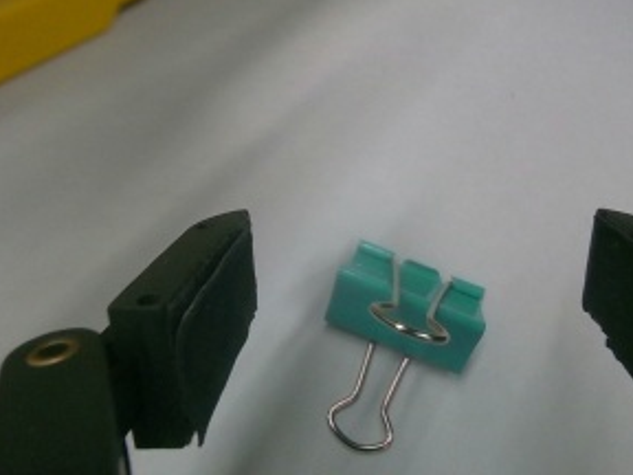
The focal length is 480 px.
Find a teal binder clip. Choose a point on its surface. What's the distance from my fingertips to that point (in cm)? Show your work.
Where the fingertips would meet: at (414, 243), depth: about 11.4 cm
Teal binder clip: at (398, 306), depth: about 13.1 cm
Forward = object depth - fingertip depth = 13.1 - 11.4 = 1.7 cm
Right of the fingertips: about -0.3 cm
Down from the fingertips: about 1.9 cm
Straight-line distance = sqrt(forward^2 + right^2 + down^2) = sqrt(1.7^2 + (-0.3)^2 + 1.9^2) = 2.6 cm
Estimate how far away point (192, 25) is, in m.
0.206
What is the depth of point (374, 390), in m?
0.134
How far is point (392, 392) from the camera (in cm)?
13.5
